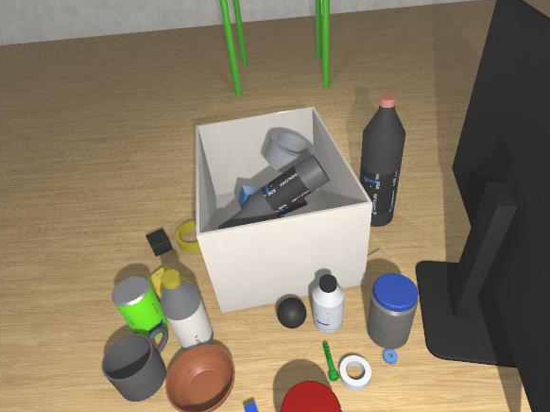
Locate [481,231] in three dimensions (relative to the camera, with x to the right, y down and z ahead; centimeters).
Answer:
(31.5, 3.8, 54.5)

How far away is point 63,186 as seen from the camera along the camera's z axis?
1148mm

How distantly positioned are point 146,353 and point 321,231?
39.4 cm

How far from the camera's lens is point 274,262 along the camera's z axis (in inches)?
26.06

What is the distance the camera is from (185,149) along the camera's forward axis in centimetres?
125.4

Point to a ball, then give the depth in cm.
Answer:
(291, 313), 65.5 cm

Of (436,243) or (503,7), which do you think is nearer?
(503,7)

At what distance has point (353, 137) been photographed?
1212mm

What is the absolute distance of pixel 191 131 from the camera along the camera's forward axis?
1354mm

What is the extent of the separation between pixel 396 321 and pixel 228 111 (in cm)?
111.4

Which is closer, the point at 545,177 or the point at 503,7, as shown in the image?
the point at 545,177

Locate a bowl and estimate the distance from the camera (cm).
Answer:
(200,380), 62.5 cm

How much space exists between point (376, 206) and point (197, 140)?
1.457 feet

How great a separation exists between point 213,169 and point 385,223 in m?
0.469

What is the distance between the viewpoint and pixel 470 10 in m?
2.266

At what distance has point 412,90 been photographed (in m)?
1.453

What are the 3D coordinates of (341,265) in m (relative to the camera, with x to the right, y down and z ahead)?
(0.130, 0.115, 0.700)

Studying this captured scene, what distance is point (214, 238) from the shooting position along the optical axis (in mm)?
601

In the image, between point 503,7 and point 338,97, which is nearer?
point 503,7
